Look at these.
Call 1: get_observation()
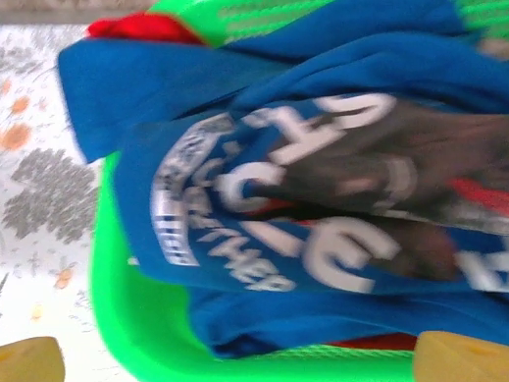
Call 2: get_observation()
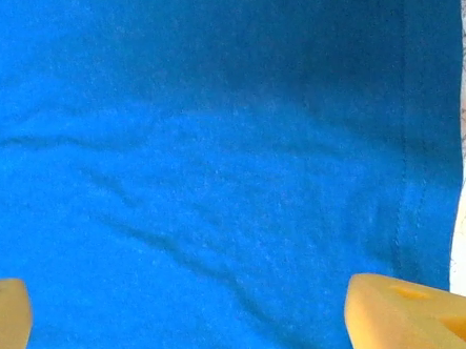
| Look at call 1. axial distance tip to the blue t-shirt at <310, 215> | 7.3 cm |
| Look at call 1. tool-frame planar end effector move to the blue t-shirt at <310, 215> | 3.1 cm to the right, 0.0 cm up |
